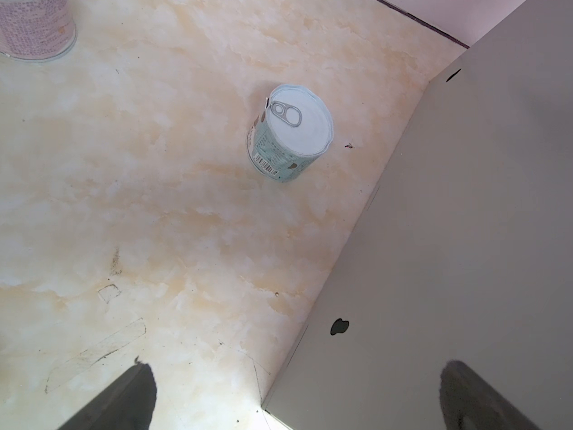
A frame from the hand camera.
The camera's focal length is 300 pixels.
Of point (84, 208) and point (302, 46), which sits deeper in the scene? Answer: point (302, 46)
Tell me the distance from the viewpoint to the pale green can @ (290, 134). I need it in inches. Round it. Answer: approximately 11in
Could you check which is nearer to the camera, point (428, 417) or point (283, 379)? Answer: point (428, 417)
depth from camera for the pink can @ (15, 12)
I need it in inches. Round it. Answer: approximately 9in
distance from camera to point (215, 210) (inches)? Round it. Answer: approximately 12in
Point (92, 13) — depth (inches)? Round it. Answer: approximately 12in
